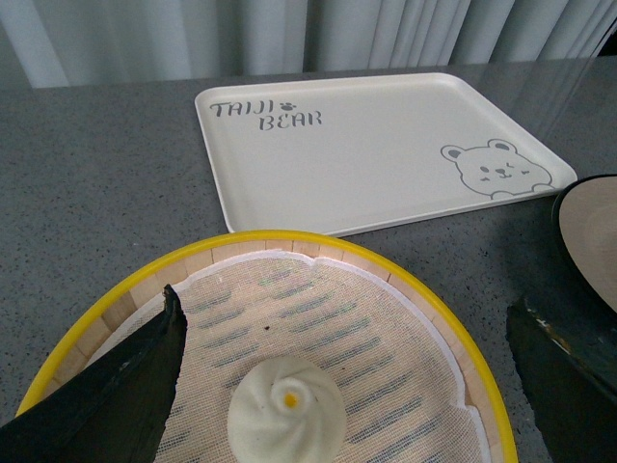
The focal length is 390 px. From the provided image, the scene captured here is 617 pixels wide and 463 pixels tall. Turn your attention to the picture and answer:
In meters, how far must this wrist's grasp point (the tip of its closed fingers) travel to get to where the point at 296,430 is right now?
0.094

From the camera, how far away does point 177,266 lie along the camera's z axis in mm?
228

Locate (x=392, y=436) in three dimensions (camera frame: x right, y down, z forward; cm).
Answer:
(4.4, 10.5, 20.1)

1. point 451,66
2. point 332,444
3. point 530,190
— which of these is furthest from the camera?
point 451,66

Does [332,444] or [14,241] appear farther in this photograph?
[14,241]

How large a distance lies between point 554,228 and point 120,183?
1.222 ft

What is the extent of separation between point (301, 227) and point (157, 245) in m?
0.119

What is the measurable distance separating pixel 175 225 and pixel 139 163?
0.330 ft

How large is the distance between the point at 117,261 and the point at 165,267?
0.095 meters

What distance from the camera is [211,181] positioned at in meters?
0.366

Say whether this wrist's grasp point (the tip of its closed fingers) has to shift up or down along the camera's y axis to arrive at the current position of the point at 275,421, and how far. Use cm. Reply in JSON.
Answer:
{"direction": "down", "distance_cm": 6.0}

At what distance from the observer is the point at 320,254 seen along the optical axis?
252mm

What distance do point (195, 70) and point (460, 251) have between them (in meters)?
0.411

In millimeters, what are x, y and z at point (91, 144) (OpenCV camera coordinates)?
(-227, -97, 399)

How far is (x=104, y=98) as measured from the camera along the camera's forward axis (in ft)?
1.547

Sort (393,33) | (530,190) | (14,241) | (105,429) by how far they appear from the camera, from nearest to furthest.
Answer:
(105,429)
(14,241)
(530,190)
(393,33)

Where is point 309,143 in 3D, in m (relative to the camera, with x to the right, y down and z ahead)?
(0.002, -0.104, 0.428)

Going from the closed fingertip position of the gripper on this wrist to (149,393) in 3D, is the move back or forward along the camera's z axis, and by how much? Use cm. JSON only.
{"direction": "back", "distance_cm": 2.1}

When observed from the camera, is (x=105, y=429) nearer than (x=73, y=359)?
Yes

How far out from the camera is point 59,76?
0.467 meters

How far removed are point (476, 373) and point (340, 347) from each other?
7.7 cm

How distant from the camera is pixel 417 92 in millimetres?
549

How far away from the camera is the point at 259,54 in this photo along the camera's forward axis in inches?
20.74

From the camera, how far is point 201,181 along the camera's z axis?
1.194ft

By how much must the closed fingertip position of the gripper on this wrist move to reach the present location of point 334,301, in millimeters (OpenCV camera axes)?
(8, 21, 152)

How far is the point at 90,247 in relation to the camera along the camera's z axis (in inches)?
11.88

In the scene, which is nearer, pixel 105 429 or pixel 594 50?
pixel 105 429
